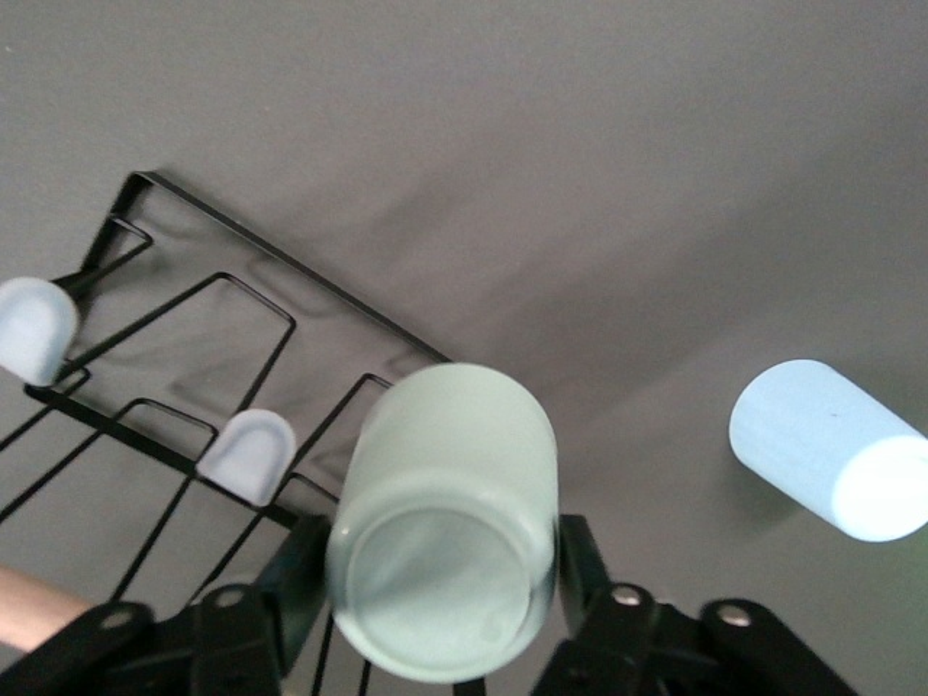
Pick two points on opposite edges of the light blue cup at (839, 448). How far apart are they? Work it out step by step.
True span ≈ 6.7 cm
Endpoints: (800, 505), (875, 398)
Span in the image = √((875 - 800)² + (505 - 398)²) = 131 px
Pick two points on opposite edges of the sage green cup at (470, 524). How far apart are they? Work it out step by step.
True span ≈ 5.3 cm
Endpoints: (336, 514), (557, 532)
Span in the image = √((557 - 336)² + (532 - 514)²) = 222 px
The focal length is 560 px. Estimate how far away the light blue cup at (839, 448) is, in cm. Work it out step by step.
Distance = focal length · true span / span in the image = 560 · 6.7 / 131 = 28.6 cm
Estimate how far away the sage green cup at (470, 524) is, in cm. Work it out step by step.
Distance = focal length · true span / span in the image = 560 · 5.3 / 222 = 13.4 cm
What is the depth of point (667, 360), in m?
0.32
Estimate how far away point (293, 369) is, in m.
0.30
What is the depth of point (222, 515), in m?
0.32
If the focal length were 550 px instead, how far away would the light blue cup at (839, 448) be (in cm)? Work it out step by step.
Distance = focal length · true span / span in the image = 550 · 6.7 / 131 = 28.1 cm
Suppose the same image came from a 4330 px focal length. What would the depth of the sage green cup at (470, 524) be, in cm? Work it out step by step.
Distance = focal length · true span / span in the image = 4330 · 5.3 / 222 = 103.4 cm
